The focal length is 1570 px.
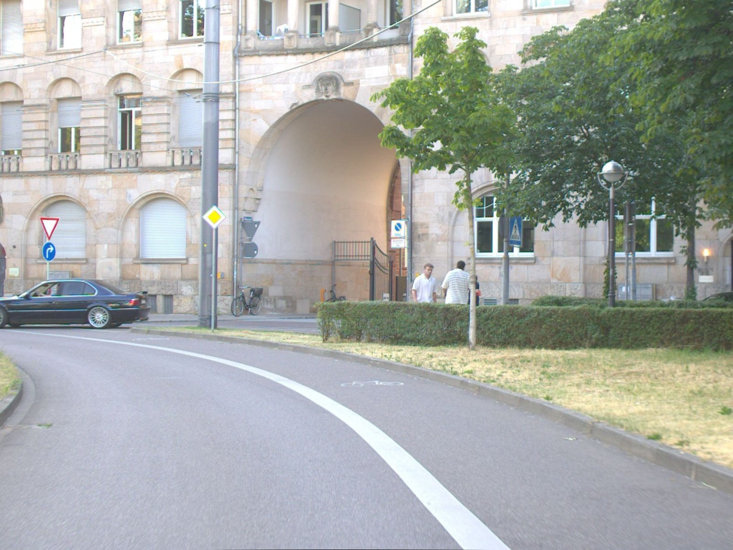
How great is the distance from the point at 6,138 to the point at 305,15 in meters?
13.5

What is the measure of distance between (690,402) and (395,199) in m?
48.0

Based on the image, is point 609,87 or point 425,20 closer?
point 609,87

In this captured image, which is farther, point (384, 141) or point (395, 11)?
point (384, 141)

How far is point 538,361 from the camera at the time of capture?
27.5 metres

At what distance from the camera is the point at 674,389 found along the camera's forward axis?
20824 mm

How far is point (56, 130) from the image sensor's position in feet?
204

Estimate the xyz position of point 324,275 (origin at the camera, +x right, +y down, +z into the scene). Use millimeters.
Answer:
(-1653, 19, 61992)

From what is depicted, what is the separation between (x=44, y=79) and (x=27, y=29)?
2.59m

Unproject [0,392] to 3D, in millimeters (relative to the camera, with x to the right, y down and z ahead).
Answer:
(-5382, 1709, 22999)

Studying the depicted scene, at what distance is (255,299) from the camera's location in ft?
190

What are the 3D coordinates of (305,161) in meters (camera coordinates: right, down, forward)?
(-2.34, -4.31, 59.83)

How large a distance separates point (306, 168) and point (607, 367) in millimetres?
34614

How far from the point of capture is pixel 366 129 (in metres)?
61.1

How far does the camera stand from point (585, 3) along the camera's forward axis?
58320 mm

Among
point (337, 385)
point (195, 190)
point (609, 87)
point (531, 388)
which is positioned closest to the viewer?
point (531, 388)

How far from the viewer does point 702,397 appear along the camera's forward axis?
1955cm

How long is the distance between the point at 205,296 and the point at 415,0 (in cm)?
1346

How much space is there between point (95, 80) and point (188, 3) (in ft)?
16.9

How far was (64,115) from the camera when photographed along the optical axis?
204 ft

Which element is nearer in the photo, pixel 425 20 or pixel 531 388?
pixel 531 388

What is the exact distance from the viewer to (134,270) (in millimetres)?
60368

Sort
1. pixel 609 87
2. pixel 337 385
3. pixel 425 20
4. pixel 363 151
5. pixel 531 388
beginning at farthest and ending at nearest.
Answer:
pixel 363 151 → pixel 425 20 → pixel 609 87 → pixel 337 385 → pixel 531 388
